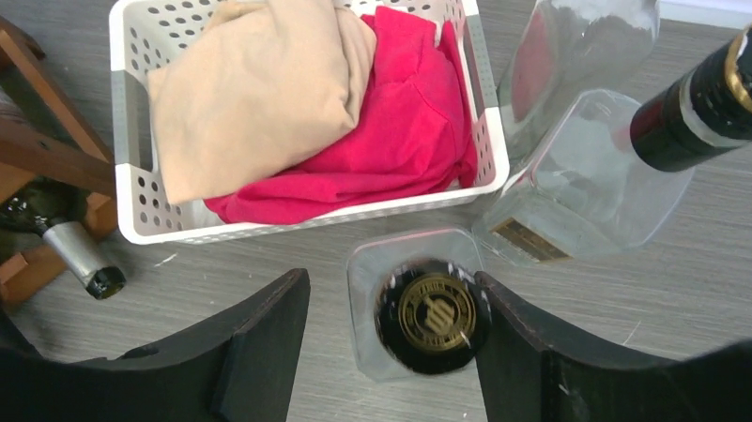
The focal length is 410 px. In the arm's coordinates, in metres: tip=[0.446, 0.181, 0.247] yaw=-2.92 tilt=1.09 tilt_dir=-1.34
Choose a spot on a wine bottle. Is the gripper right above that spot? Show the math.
Wine bottle: at (432, 319)
Where the gripper would land: (395, 302)
Offset right in the picture ≈ 0.014 m
Offset up in the picture ≈ -0.014 m
Picture right, in the arm's axes = (cos(yaw), sin(yaw)) = (cos(-2.92), sin(-2.92)) = (-0.976, -0.220)
Picture up, in the arm's axes = (-sin(yaw), cos(yaw)) = (0.220, -0.976)
Move = offset right × picture right + offset up × picture up = 0.014 × (-0.976, -0.220) + (-0.014) × (0.220, -0.976) = (-0.017, 0.011) m
Target = tip + move = (0.446, 0.181) + (-0.017, 0.011) = (0.429, 0.192) m
Length of the move = √((-0.017)² + 0.011²) = 0.02025 m
Lined up (within 0.02 m)? 0.02025 ≥ 0.02, so no
